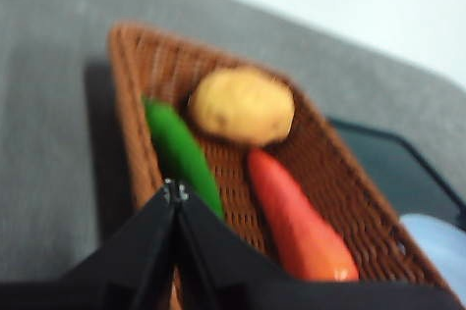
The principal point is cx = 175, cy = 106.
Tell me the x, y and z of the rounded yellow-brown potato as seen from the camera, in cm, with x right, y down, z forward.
(5.2, 0.1, 34.6)
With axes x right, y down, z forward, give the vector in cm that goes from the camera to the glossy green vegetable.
(0.5, 3.2, 29.4)
